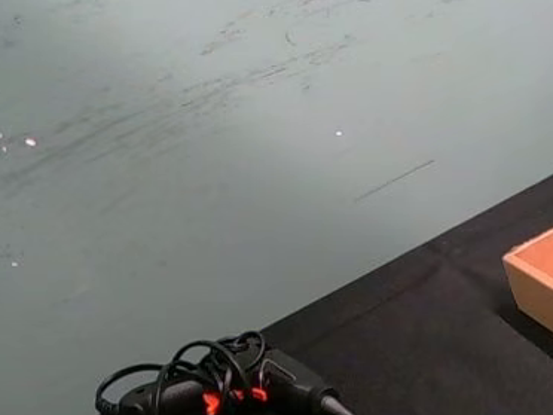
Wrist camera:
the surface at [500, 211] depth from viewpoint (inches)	18.5
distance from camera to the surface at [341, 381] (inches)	14.5
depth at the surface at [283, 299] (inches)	30.4
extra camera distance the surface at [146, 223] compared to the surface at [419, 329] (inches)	12.8
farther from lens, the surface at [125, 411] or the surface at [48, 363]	surface at [48, 363]
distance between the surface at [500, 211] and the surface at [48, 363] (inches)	21.9
